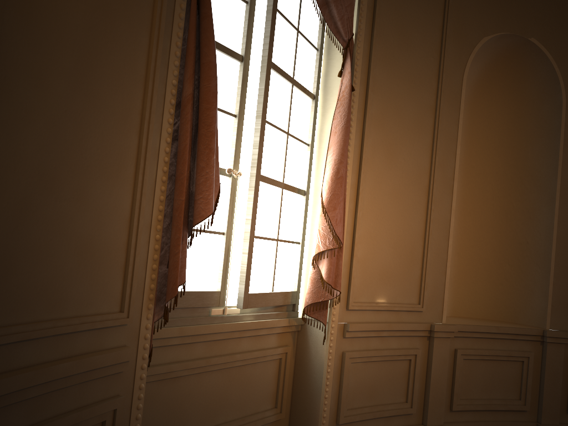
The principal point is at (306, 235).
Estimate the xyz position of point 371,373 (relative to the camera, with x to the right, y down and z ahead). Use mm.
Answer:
(430, 908, 3241)

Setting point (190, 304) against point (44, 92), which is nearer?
point (44, 92)

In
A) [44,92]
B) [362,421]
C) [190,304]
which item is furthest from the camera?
[362,421]

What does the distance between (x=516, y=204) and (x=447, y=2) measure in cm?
171

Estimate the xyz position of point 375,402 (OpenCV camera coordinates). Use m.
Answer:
(0.46, 1.11, 3.27)

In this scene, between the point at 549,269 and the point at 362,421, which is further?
the point at 549,269

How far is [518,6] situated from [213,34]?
2876mm

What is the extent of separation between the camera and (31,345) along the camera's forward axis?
144cm

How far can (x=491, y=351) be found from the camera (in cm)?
368

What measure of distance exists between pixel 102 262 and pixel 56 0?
82 cm

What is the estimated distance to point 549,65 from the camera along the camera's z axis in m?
3.92

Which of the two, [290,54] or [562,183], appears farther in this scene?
[562,183]

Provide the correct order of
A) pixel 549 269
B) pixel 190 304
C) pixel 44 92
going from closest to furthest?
pixel 44 92
pixel 190 304
pixel 549 269

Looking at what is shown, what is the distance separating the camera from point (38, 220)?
1.42m

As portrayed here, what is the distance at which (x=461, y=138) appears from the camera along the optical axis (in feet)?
13.6

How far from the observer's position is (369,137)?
125 inches

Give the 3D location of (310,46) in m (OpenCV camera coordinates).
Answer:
(0.03, -1.19, 3.09)

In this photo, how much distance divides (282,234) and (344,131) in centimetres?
71

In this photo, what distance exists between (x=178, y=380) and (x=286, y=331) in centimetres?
85

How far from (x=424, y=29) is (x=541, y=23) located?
1.14 meters

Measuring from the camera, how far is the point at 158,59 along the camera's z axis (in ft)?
6.06

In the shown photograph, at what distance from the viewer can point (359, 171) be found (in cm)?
312

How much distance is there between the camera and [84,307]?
1629 millimetres
